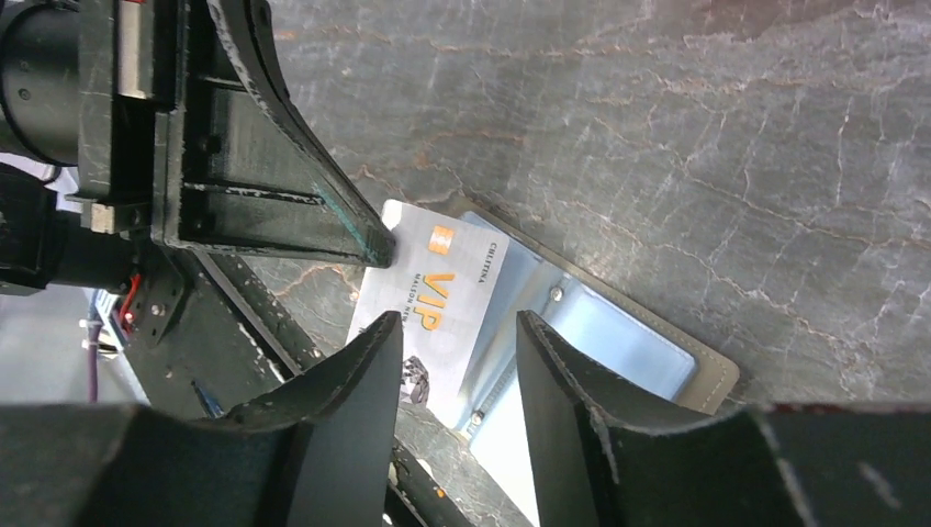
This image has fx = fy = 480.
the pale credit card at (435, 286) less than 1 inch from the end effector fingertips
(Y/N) N
